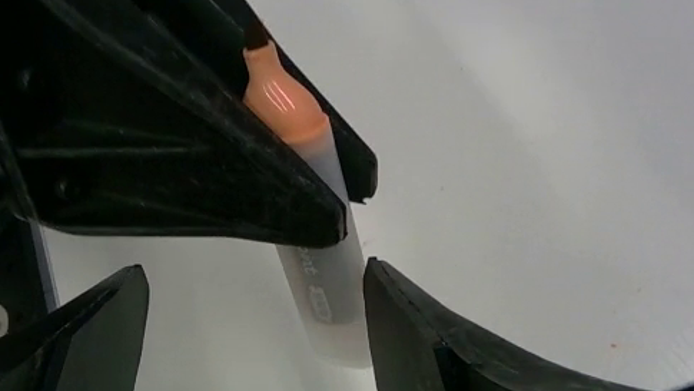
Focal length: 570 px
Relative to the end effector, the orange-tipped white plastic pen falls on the right.
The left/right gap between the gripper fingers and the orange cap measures 0.6cm to the right.
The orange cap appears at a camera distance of 12.7cm.
